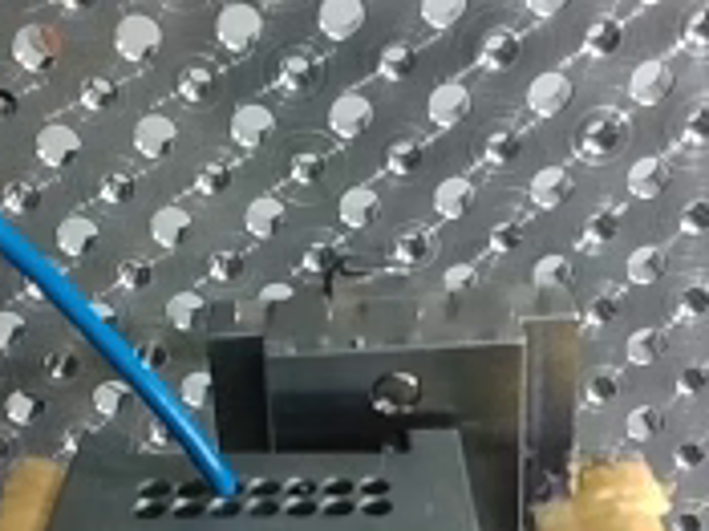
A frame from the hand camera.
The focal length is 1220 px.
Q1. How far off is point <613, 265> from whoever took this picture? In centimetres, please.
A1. 26.0

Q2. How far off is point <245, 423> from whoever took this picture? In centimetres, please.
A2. 13.2

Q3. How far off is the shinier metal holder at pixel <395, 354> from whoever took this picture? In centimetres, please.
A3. 12.2

